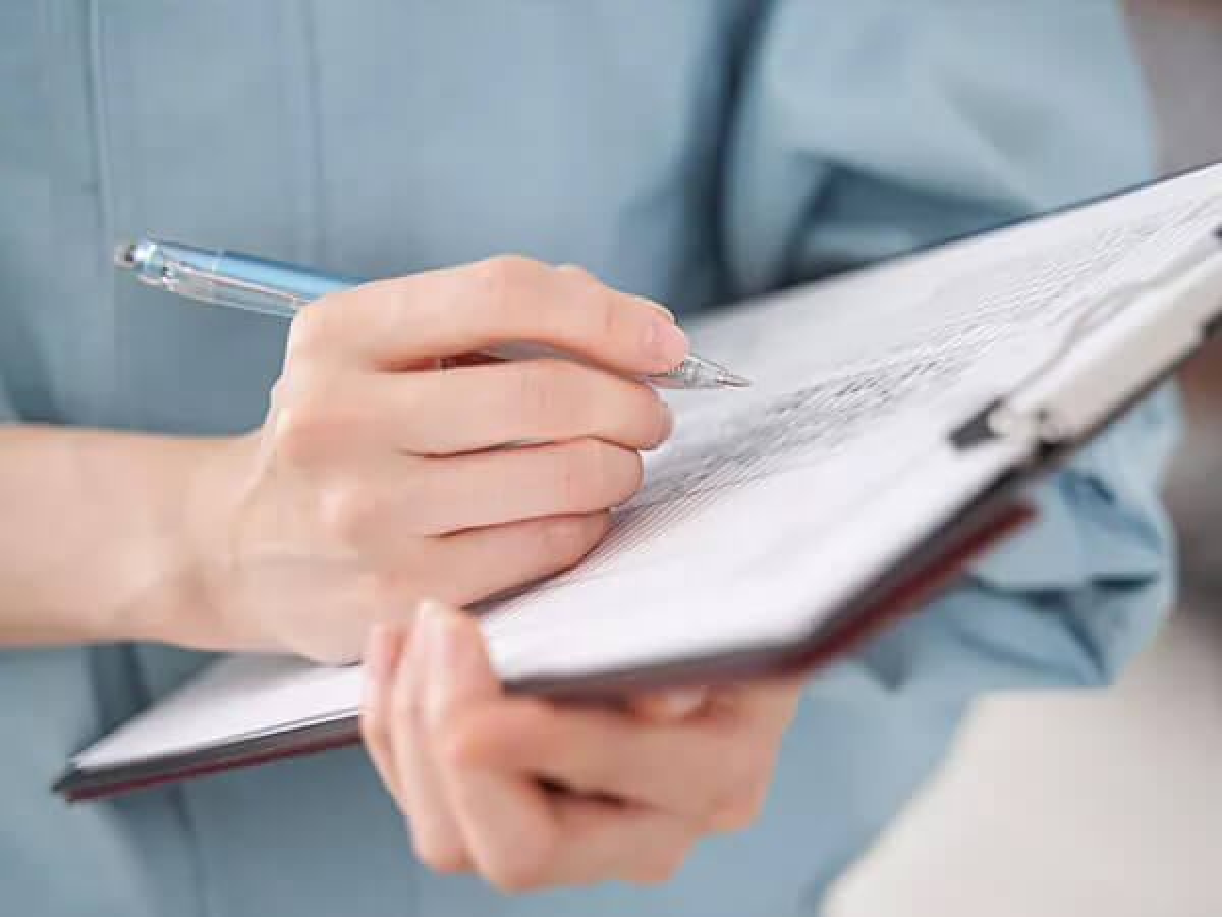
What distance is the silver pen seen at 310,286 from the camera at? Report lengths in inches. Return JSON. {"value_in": 12.3}
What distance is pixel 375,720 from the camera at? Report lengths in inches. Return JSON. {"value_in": 10.2}
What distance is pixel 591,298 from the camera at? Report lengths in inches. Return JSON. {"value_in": 11.4}
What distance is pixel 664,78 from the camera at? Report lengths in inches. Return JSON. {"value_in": 16.1}
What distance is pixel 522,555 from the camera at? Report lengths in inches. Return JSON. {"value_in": 11.9}
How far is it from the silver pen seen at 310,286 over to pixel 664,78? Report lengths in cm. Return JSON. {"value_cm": 14.2}
